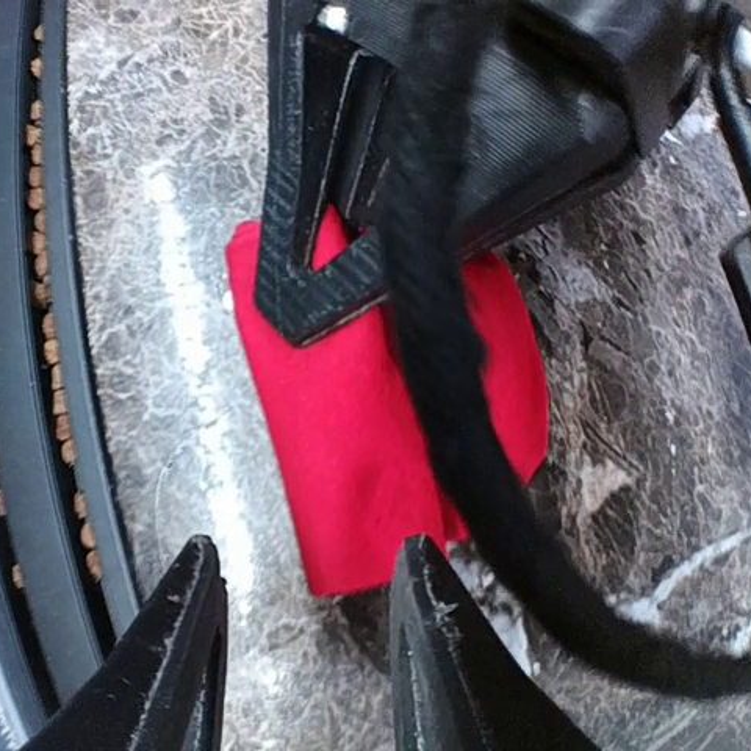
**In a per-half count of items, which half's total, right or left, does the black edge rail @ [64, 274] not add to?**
right

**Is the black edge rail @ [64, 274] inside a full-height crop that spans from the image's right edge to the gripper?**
no

